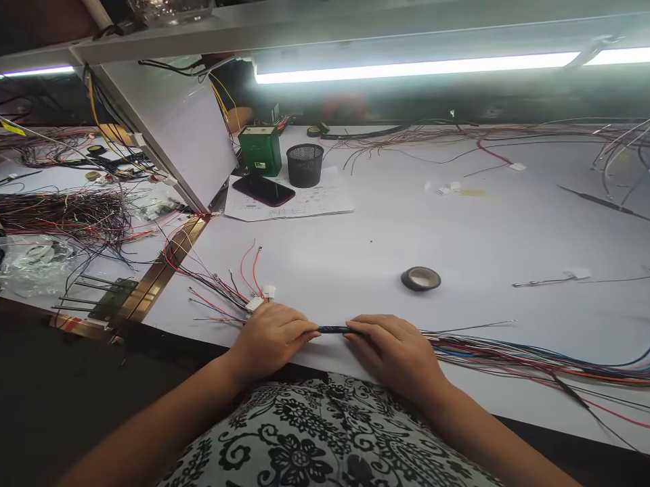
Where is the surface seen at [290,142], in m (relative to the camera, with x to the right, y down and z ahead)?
(-0.112, -0.434, 0.677)

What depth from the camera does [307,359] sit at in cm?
32.7

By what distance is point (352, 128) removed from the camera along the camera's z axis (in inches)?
27.78

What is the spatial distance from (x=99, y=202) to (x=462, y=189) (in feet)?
2.897

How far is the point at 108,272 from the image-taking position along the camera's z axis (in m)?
0.349

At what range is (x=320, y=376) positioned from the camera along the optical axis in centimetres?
29.8

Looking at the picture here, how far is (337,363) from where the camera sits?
32.3 cm

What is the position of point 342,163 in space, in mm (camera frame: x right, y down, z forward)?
(41, -294, 618)

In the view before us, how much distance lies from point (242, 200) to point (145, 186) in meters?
0.301

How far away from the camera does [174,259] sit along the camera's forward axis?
38.5 centimetres

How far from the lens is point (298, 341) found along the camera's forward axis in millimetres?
278

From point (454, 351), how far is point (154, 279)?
0.520m

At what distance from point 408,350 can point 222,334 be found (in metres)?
0.261

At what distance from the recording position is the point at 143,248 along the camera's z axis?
395 millimetres

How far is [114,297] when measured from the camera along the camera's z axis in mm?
329

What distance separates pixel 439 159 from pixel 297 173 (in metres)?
0.369

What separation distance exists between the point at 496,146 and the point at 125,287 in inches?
38.93

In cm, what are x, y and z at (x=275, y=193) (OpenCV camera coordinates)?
(-15.6, -20.8, 64.4)
